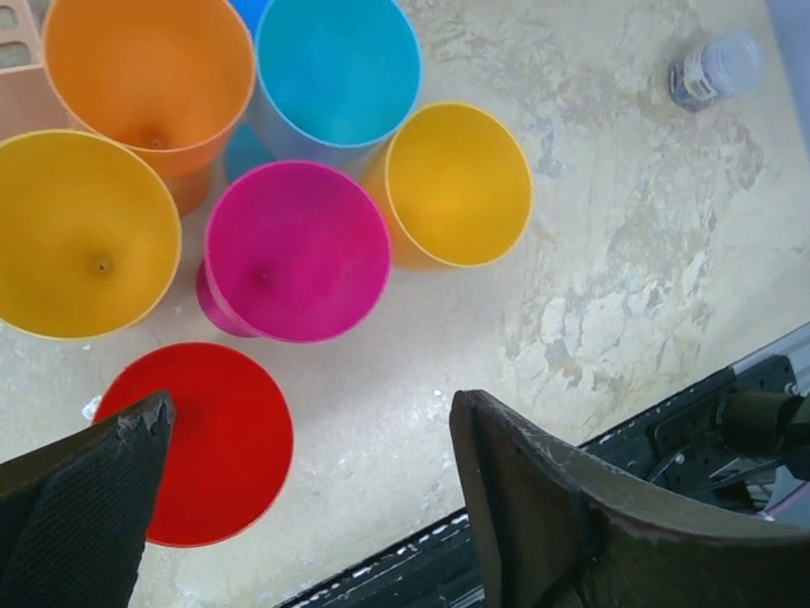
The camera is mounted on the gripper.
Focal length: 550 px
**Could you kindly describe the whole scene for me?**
Orange, blue, yellow and pink cups are clustered on a pale, scuffed surface, with a red cup set a little apart beside a dark gripper finger. A small clear container with a label sits by itself toward the upper right. Black mechanical-looking parts run along the lower right edge of the surface.

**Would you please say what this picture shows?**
It shows several brightly colored cups on a worn, pale surface, seen from above with dark gripper fingers at the bottom edge.

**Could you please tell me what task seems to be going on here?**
The gripper seems to be picking up or placing a red cup near a group of other colorful cups.

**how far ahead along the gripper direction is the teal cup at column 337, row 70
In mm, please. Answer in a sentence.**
The approach-axis offset between the TCP and the teal cup at column 337, row 70 is 231 millimetres.

